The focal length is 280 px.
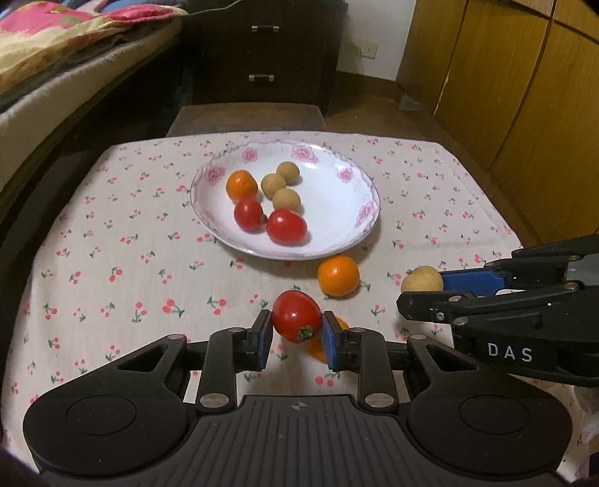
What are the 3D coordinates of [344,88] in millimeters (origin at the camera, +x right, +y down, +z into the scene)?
(244, -871, 1286)

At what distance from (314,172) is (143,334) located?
25.3 cm

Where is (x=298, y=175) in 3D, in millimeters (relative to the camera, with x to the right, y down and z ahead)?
(0, -88, 311)

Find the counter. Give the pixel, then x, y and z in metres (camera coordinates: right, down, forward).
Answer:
(112, 262), at (-0.175, 0.009, 0.221)

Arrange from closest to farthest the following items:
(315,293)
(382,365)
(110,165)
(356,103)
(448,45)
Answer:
(382,365) < (315,293) < (110,165) < (448,45) < (356,103)

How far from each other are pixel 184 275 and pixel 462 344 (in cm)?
21.2

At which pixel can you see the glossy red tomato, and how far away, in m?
(295,314), 0.146 m

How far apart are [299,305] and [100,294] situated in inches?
7.17

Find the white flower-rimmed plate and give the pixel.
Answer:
(352,232)

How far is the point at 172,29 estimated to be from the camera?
59.3cm

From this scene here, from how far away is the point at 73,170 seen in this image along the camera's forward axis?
278 millimetres

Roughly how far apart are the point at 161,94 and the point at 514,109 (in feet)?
3.447

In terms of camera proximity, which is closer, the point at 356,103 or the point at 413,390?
the point at 413,390

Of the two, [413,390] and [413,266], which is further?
[413,266]

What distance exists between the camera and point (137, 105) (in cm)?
47.6

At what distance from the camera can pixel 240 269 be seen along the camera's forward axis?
0.239m

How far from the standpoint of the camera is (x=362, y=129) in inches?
40.92

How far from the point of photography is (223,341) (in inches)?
3.78

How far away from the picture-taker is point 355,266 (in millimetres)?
226

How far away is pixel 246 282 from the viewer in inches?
9.17
